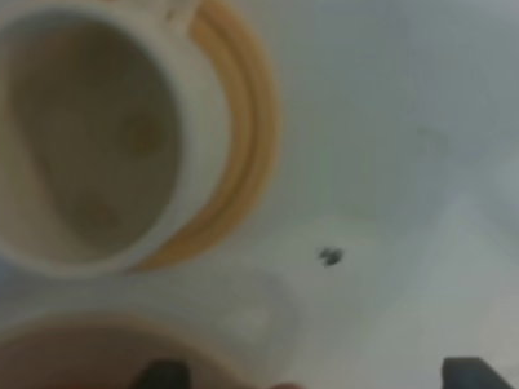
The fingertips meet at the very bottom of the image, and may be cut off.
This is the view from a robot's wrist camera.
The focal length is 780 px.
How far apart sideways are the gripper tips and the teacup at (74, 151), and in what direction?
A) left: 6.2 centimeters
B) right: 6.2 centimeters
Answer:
A)
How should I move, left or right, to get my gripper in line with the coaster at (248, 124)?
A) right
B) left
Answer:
B)
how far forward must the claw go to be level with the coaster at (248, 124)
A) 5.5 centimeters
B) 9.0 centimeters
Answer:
B)
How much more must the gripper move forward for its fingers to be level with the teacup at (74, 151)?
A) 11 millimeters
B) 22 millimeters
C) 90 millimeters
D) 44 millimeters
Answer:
C)
